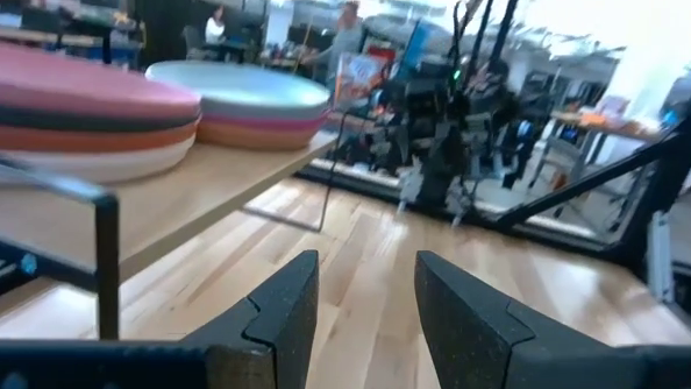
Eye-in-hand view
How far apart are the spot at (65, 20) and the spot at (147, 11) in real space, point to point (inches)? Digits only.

39.2

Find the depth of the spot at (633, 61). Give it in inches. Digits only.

156.5

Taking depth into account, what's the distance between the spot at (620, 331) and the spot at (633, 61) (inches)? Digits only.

183.5

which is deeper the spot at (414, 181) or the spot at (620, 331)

spot at (414, 181)

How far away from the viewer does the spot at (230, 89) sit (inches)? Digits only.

18.9

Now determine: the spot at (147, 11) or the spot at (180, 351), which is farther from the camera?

spot at (147, 11)

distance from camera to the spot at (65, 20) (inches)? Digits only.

133.6

